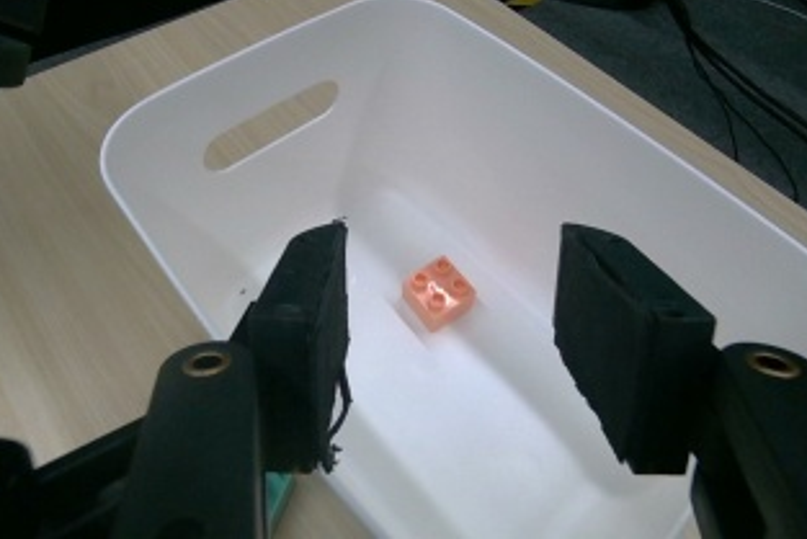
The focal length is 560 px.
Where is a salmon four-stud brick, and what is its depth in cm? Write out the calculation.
Position in the image: (437, 290)
Endpoints: (419, 268), (457, 317)
Span in pixels = sqrt((457 - 419)**2 + (317 - 268)**2) = 62 px
Real span ~ 3.6 cm
Distance = focal length * real span / span in pixels = 560 * 3.6 / 62 = 32.5 cm
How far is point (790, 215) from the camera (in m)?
0.413
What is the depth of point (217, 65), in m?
0.242
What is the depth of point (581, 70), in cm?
49.2
